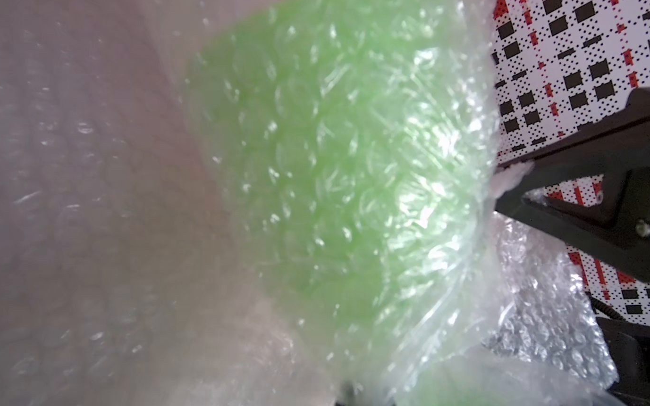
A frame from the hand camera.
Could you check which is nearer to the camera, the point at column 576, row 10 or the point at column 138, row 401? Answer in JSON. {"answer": "point at column 138, row 401"}
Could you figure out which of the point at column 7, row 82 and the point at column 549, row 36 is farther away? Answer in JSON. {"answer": "point at column 549, row 36"}
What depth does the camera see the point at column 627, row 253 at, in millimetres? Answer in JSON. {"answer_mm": 126}
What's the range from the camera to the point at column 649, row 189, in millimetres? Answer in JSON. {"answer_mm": 117}
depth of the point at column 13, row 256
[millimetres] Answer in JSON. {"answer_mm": 113}
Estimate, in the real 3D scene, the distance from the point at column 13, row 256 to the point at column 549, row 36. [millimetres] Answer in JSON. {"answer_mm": 635}
